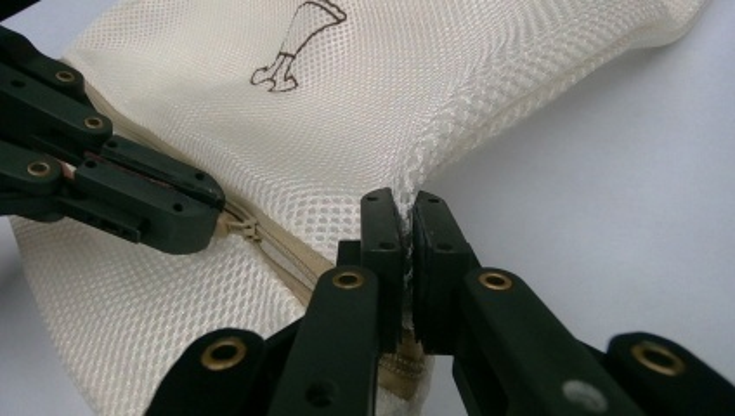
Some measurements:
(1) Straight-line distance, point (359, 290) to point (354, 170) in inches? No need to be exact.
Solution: 5 in
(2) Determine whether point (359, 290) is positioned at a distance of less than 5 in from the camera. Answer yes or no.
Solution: yes
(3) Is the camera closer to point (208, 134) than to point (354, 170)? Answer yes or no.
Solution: no
